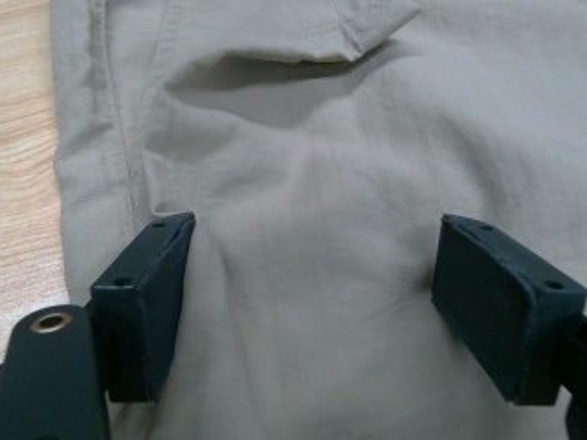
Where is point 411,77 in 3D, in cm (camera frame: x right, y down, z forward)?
(4.0, -4.8, 13.7)

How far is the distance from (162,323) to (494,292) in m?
0.06

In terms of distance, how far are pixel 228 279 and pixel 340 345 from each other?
0.099 ft

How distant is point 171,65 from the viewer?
13.8cm

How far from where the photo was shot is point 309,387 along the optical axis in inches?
3.39

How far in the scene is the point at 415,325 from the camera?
0.307 feet

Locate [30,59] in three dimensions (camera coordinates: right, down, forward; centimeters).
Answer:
(-10.7, -6.5, 15.6)

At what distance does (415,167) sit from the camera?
4.56 inches

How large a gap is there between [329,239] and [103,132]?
0.08 m

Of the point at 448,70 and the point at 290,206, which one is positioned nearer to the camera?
the point at 290,206

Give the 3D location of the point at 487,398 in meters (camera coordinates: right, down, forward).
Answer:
(0.042, 0.039, 0.088)

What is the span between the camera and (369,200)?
10.7 centimetres

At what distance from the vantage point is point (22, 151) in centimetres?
13.2

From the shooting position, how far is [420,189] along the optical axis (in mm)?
111

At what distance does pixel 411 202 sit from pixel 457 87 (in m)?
0.05

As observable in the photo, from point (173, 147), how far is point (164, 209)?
0.02m

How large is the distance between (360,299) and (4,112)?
14.3 cm

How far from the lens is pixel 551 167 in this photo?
113 millimetres

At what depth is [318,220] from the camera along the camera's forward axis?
0.10 metres

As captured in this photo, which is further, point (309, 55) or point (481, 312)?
point (309, 55)
